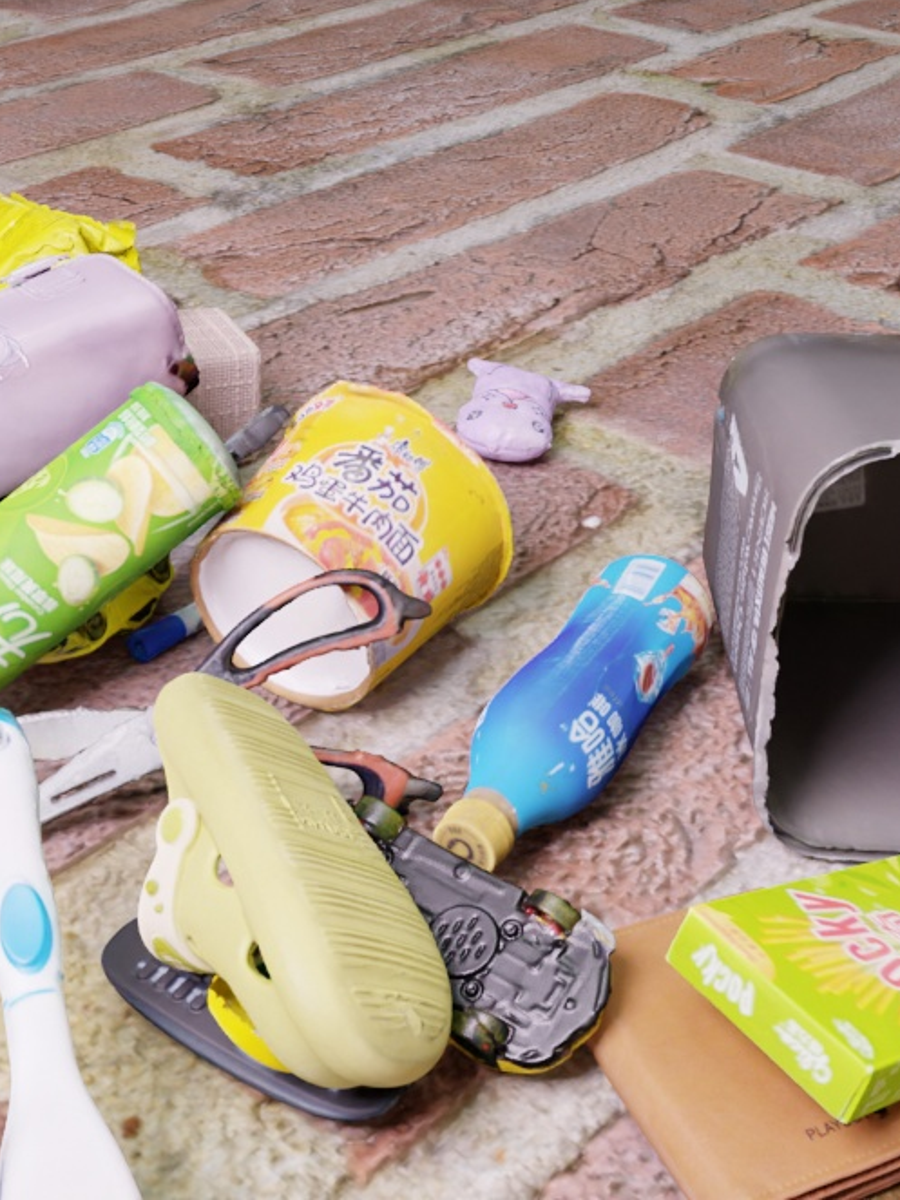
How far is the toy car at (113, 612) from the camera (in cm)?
85.8
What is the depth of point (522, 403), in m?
1.03
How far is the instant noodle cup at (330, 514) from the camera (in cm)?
82.3
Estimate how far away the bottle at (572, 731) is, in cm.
76.3
